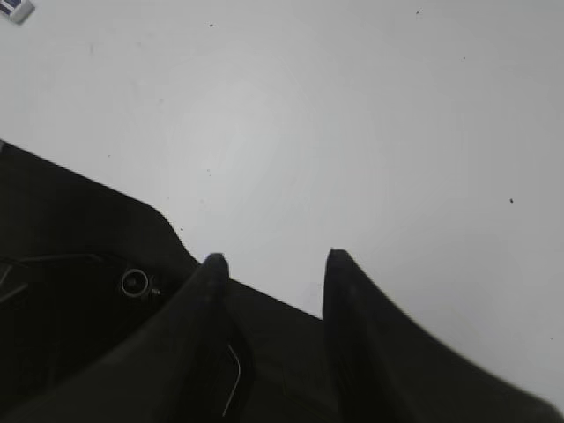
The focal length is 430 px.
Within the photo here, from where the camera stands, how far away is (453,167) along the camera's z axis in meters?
0.33

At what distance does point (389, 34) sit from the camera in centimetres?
34.6

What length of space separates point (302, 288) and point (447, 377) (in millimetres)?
244

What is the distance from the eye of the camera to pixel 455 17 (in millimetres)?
351

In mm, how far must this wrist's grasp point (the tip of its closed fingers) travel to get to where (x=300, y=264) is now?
190

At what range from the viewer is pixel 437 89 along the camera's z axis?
1.108 feet

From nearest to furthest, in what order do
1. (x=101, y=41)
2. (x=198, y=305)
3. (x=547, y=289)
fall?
1. (x=198, y=305)
2. (x=547, y=289)
3. (x=101, y=41)

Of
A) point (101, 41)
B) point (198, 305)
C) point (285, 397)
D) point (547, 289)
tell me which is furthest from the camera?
point (285, 397)

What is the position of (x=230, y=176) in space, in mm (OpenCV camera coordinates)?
(-40, -14, 322)

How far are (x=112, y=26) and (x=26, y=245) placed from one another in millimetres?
844

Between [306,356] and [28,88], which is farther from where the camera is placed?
[306,356]

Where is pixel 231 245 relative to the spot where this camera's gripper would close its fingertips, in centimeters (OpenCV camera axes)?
(-3.7, 1.1, 19.1)

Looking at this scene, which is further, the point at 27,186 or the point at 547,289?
the point at 27,186

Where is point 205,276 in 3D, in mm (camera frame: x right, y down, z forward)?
(-18, 19, 101)

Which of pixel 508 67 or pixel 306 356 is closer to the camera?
pixel 508 67

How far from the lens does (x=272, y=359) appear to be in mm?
955

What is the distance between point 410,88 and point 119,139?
22.6cm

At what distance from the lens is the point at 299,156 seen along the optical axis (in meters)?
0.33

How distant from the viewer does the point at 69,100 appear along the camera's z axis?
33.2 cm

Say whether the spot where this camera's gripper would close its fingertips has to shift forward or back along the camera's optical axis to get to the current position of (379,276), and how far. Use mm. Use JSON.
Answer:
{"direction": "forward", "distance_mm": 187}

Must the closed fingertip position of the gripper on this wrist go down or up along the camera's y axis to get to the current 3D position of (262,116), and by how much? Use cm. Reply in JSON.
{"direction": "up", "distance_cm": 8.6}

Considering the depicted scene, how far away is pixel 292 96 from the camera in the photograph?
13.17 inches

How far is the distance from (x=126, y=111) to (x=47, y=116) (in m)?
0.06

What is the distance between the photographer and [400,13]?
0.35m

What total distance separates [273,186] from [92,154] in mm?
138

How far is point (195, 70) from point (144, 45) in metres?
0.04

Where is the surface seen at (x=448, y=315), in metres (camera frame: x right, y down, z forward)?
(0.114, 0.083, 0.303)
